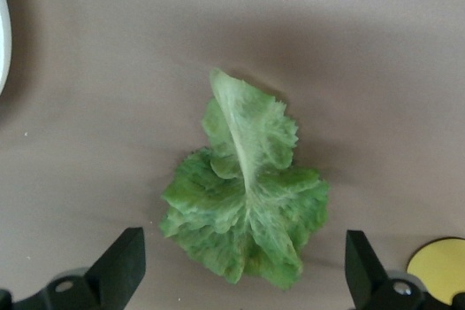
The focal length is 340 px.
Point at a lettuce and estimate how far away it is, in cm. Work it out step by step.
Pixel: (246, 209)
Opposite edges: (184, 159), (326, 216)
Span in pixels = √((326 − 184)² + (216 − 159)²) = 153 px
True span ≈ 11.2 cm
Distance = focal length × true span / span in pixels = 340 × 11.2 / 153 = 24.9 cm
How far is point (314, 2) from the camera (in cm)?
20.2
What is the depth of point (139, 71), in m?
0.224
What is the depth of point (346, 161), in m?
0.239
